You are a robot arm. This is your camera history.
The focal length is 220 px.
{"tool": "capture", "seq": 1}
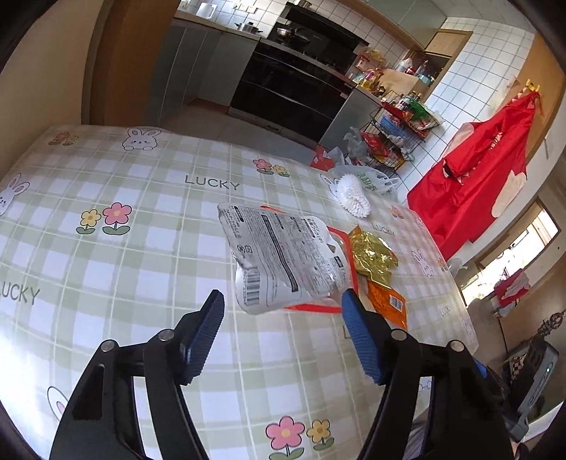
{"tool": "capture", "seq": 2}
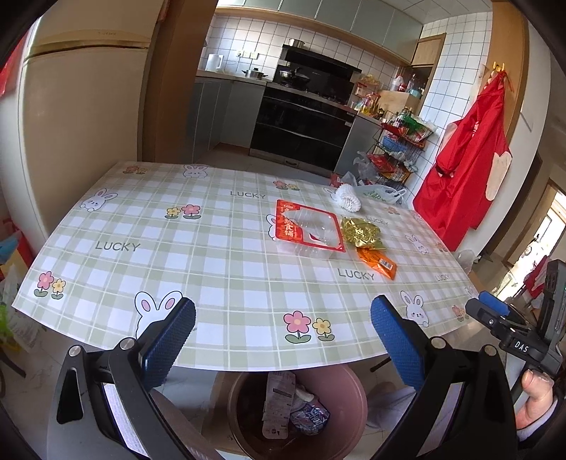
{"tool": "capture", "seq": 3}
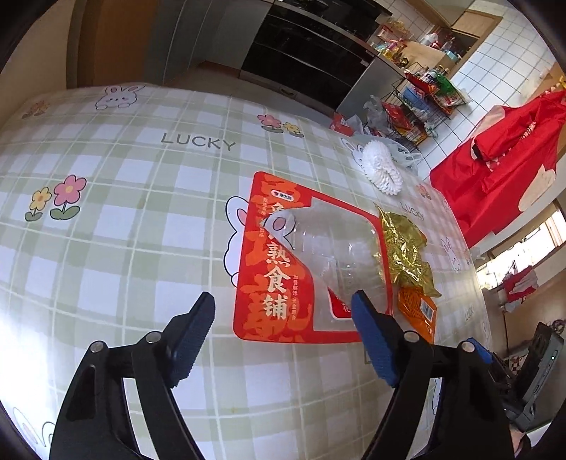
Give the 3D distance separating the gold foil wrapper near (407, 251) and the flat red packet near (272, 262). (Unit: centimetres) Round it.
Around 23 centimetres, point to point.
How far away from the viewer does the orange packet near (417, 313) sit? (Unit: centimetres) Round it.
The depth is 24 centimetres.
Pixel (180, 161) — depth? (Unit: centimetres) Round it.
21 centimetres from the camera.
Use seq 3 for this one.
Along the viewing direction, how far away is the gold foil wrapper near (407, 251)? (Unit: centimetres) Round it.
Somewhere near 27 centimetres.
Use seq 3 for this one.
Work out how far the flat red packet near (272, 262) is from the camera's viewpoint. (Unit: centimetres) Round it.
Looks like 14 centimetres.
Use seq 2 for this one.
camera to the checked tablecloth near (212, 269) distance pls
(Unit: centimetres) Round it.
Roughly 34 centimetres.
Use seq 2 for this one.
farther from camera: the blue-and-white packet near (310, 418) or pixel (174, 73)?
The more distant is pixel (174, 73).
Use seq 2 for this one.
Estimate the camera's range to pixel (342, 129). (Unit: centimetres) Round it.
Pixel (342, 129) sits about 193 centimetres away.
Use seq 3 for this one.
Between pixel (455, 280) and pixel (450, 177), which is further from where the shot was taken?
My answer is pixel (450, 177).
